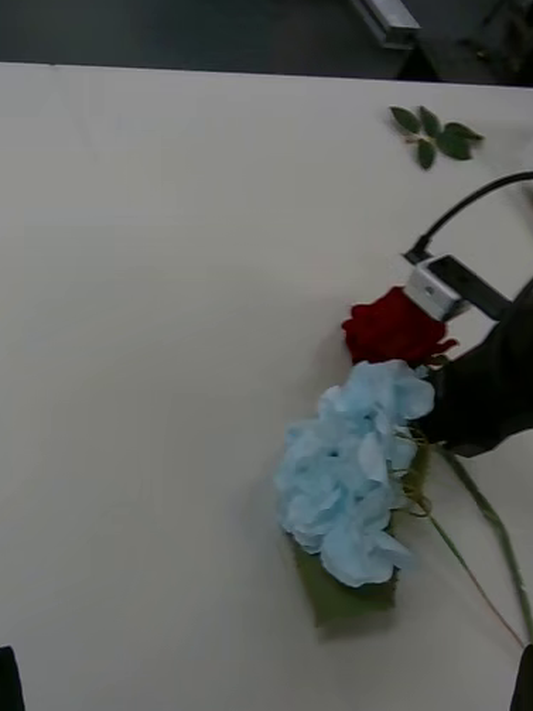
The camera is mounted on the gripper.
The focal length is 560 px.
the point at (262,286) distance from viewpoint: 0.469 meters
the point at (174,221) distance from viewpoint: 0.470 meters
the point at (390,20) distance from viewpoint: 2.375 meters
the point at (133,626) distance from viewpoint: 0.303 meters
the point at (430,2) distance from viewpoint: 2.854 meters
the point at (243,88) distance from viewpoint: 0.601 meters
